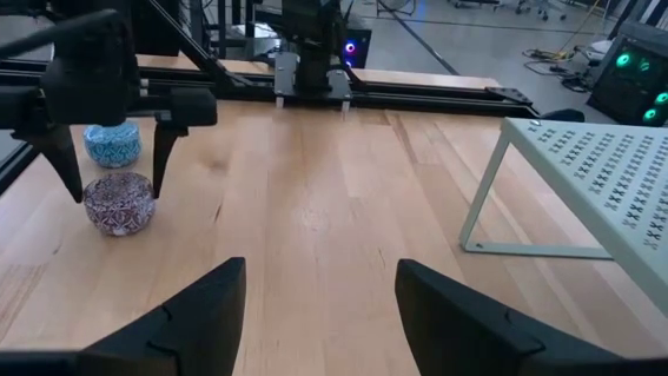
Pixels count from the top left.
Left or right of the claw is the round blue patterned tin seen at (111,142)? left
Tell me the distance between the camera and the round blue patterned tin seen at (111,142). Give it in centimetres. 43.2 centimetres
